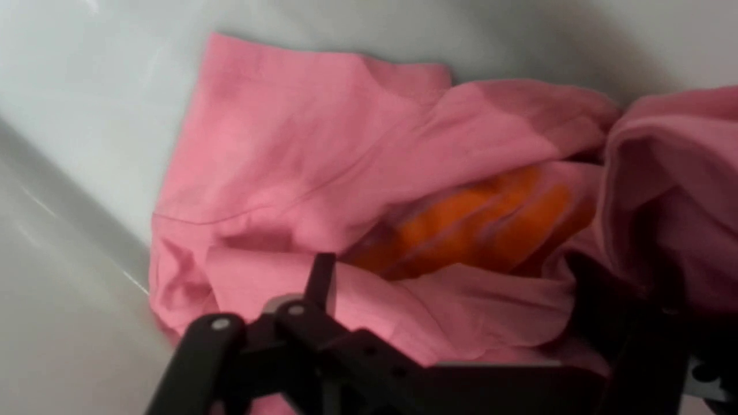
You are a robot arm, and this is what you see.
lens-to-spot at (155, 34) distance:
19 cm
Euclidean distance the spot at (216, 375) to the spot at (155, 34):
16 cm
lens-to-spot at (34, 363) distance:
17 cm
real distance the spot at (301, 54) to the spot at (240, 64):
3 cm
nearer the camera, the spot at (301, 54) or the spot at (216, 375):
the spot at (216, 375)
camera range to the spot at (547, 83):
15 cm
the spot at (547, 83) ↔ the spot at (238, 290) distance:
14 cm
